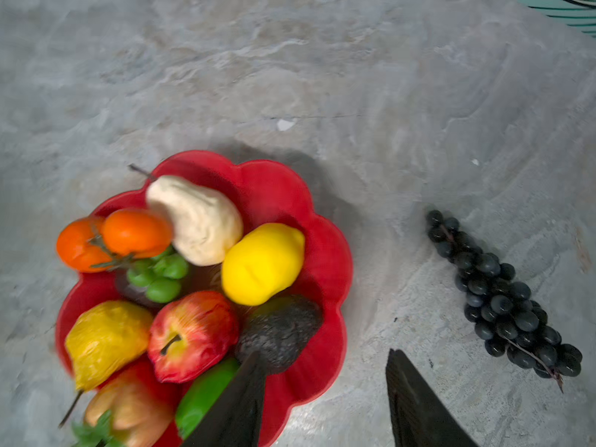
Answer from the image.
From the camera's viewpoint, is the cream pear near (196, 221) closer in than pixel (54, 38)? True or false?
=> True.
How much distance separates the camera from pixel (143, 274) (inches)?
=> Around 8.8 in.
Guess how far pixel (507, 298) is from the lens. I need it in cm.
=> The depth is 22.7 cm.
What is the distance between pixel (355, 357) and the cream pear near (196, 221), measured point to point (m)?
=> Estimated: 0.209 m.
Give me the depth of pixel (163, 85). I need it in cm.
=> 31.8 cm, roughly.
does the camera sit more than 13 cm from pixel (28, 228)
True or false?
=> True.
